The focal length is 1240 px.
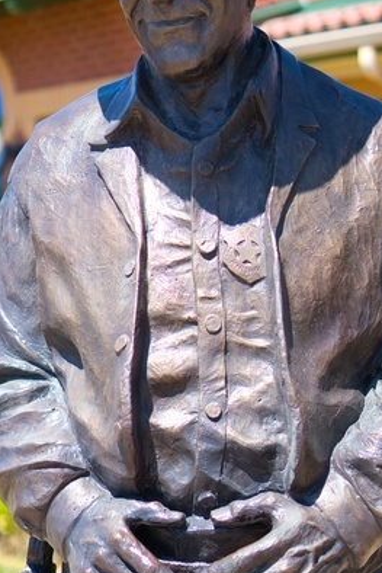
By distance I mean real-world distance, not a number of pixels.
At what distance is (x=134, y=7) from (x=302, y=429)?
0.73 meters

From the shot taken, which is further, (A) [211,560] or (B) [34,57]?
(B) [34,57]

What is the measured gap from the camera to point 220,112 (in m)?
2.11

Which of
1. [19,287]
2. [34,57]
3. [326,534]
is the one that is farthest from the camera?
[34,57]

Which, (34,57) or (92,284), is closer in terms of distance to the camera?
(92,284)

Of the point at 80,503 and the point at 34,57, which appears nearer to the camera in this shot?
the point at 80,503

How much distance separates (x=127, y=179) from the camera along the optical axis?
2.09 meters

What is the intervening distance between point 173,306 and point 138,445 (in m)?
0.23

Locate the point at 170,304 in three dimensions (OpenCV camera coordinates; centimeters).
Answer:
(-3, 3, 202)

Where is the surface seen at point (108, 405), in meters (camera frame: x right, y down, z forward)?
(-0.13, 0.19, 2.02)

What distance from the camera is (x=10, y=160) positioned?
36.2ft

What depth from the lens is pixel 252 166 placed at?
2.09 m

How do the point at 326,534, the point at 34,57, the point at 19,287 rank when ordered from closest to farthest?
the point at 326,534, the point at 19,287, the point at 34,57

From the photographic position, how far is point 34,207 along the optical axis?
219cm

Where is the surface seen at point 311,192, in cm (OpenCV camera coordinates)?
(20, -15, 206)

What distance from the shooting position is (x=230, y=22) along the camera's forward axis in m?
2.04

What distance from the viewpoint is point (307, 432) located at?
6.42ft

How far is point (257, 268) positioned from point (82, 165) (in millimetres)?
377

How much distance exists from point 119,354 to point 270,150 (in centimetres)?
43

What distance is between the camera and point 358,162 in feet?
6.87

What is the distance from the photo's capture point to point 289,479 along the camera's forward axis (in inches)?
77.1

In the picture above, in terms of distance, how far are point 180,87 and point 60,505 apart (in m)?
0.73

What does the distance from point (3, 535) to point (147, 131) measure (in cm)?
660
